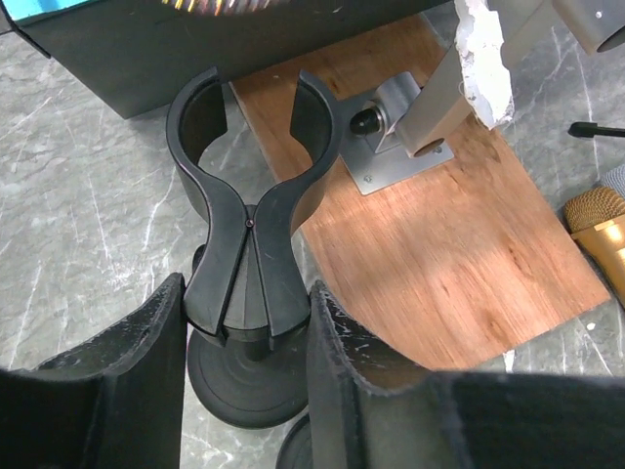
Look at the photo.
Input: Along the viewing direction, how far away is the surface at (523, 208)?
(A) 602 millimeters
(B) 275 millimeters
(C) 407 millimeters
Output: (C)
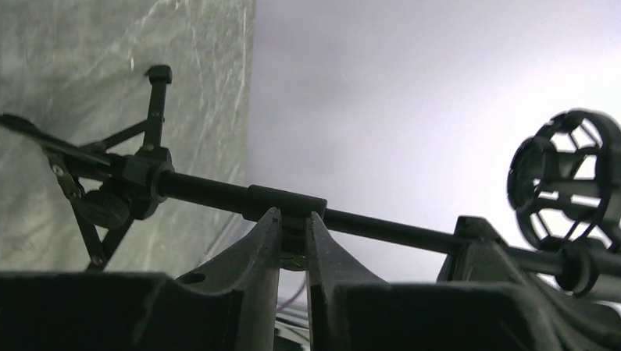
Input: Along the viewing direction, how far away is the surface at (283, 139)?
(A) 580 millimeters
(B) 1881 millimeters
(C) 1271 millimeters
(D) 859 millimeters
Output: (A)
